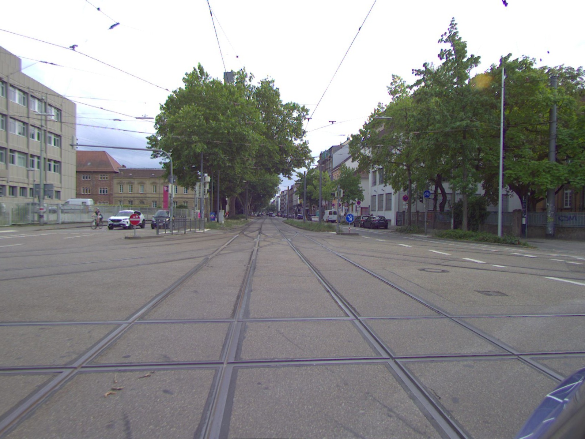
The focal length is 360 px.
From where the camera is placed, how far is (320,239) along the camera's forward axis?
1983cm

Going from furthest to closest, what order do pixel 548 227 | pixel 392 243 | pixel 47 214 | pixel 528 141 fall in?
1. pixel 47 214
2. pixel 528 141
3. pixel 548 227
4. pixel 392 243

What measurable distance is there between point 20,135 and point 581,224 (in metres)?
68.2

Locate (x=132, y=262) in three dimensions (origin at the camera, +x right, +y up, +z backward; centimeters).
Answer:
(-449, -117, -989)

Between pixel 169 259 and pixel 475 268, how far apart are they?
8.68 meters

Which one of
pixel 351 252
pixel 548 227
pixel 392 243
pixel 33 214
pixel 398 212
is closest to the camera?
pixel 351 252

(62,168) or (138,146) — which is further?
(62,168)

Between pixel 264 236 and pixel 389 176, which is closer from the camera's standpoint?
pixel 264 236

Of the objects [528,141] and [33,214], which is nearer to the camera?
[528,141]

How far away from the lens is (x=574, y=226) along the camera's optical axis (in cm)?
2431

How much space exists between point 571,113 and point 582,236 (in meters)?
8.68

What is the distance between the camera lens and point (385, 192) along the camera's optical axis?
52.1 m

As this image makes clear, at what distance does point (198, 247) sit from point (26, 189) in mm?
56498

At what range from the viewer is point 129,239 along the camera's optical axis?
16.8 metres

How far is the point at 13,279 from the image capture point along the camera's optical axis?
23.2 feet

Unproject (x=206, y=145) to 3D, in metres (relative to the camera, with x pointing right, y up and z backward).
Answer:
(-7.47, 6.20, -30.87)

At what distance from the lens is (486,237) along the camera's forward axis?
2234 cm

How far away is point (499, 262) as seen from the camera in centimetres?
1166

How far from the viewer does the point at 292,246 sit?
15649 millimetres

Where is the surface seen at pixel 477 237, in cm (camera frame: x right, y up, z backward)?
(1120, -105, -2296)

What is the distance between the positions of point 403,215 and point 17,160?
188ft

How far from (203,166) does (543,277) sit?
34578mm

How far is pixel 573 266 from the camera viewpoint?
37.0 ft
